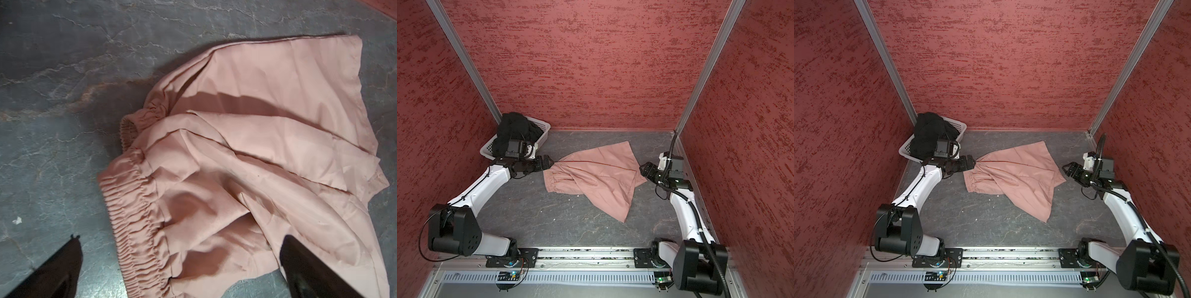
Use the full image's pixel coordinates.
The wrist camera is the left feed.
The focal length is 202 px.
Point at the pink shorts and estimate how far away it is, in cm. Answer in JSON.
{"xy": [254, 157], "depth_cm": 24.0}
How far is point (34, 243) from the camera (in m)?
0.188
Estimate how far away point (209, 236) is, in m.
0.187
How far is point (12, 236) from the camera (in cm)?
18.2
